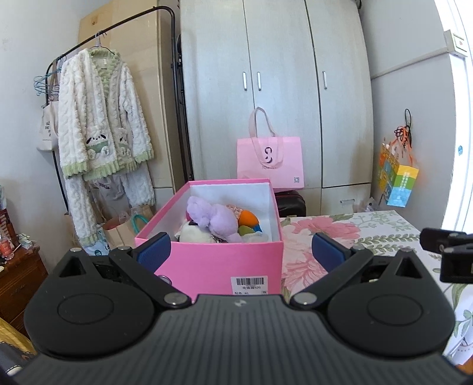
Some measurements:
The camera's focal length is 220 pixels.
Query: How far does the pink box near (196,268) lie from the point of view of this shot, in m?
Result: 0.276 metres or so.
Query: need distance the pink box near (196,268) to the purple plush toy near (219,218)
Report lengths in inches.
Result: Just about 4.6 inches.
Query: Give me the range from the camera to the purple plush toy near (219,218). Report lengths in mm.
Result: 377 millimetres from the camera.
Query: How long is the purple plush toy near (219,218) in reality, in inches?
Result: close to 3.9 inches
